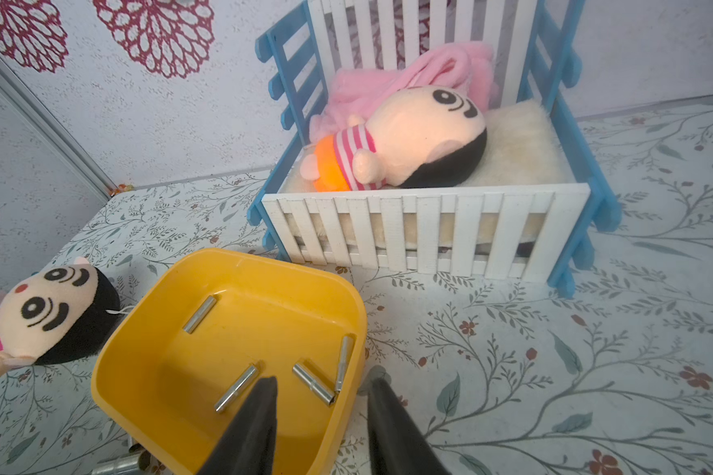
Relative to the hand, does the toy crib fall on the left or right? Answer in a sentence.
With the gripper as reference, the toy crib sits to the right.

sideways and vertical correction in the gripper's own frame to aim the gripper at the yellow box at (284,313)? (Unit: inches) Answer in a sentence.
To line the gripper up with the yellow box at (284,313) in its own frame, it should move 1.7 inches to the left and 4.8 inches down.

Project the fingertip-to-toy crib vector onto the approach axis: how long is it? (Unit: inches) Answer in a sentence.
Along the tool axis, the toy crib sits beyond the tool tip by 5.0 inches.

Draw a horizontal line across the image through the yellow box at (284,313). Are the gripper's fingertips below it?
Yes.

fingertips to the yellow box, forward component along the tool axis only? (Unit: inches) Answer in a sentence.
The along-axis distance from the fingertips to the yellow box works out to 7.2 inches.

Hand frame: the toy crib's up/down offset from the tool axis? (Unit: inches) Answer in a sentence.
The TCP, moving up or down in the tool frame to center on the toy crib, needs to go 0.8 inches up.

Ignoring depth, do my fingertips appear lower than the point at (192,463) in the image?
No.

